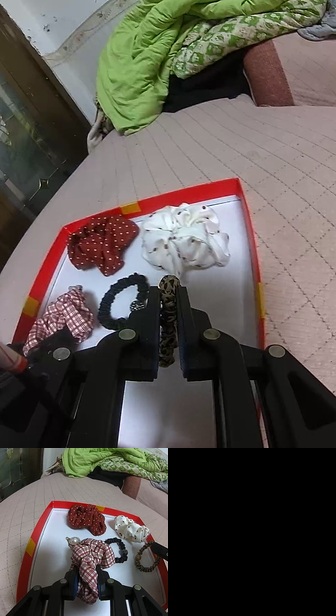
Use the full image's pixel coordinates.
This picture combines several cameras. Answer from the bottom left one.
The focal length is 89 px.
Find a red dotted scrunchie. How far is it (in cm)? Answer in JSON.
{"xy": [86, 519], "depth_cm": 16.0}
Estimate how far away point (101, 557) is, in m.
0.116
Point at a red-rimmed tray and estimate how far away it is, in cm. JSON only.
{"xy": [22, 564], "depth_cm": 9.1}
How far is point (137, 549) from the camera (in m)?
0.183
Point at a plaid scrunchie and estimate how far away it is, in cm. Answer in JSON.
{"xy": [94, 556], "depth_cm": 10.9}
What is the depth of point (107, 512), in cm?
23.0
